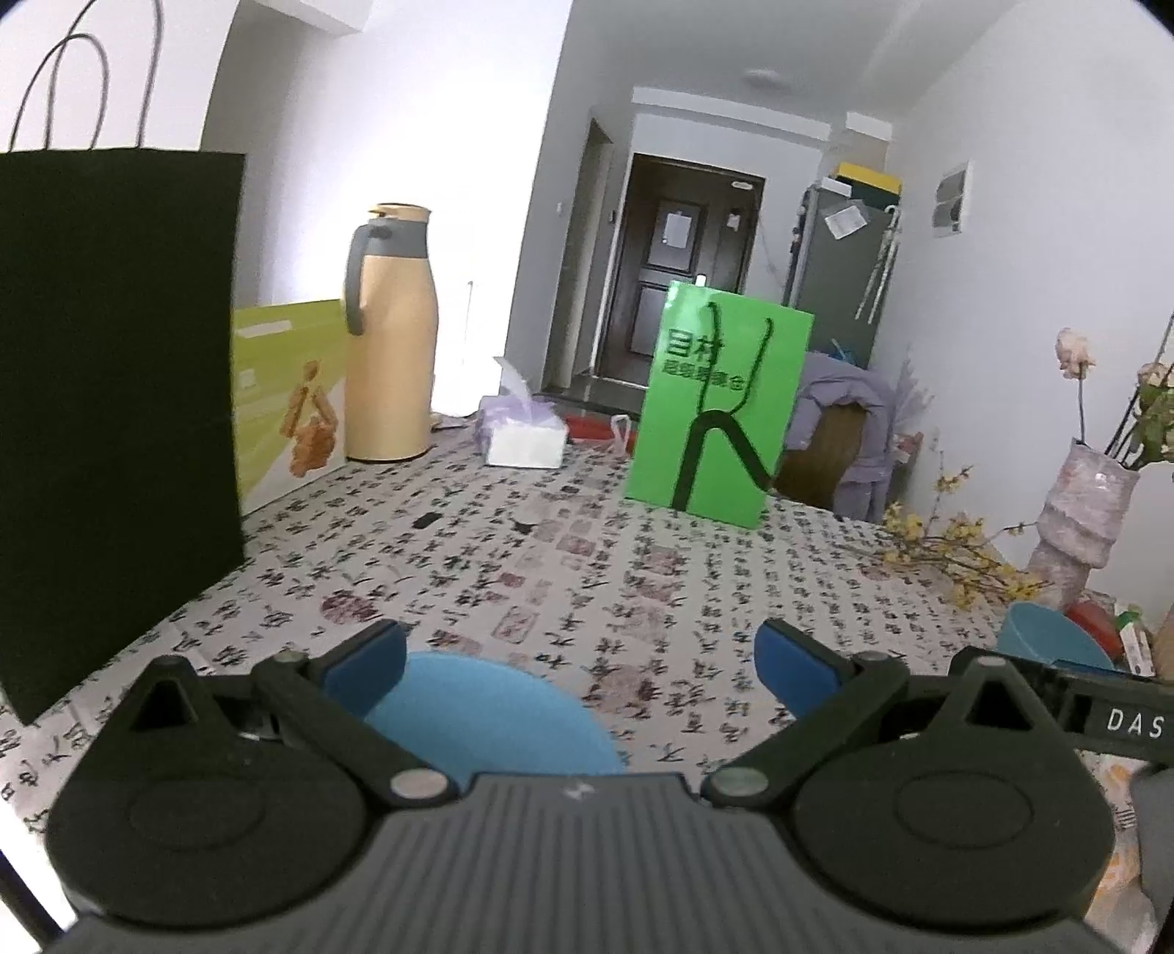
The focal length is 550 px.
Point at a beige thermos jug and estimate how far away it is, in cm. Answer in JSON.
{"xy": [389, 293], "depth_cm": 60.5}
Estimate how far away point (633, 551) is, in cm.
59.1
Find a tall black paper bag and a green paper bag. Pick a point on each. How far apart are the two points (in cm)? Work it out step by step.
Tall black paper bag: pixel (119, 518), depth ≈ 27.8 cm
Green paper bag: pixel (727, 362), depth ≈ 63.9 cm
Gap in the image plane ≈ 52.4 cm
Depth gap = 63.9 - 27.8 = 36.1 cm
Total distance = √(gap in the image plane² + depth gap²) = √(52.4² + 36.1²) = 63.6 cm
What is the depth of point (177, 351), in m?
0.301
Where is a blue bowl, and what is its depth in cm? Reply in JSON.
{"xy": [1037, 634], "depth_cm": 43.9}
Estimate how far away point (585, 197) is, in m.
3.955
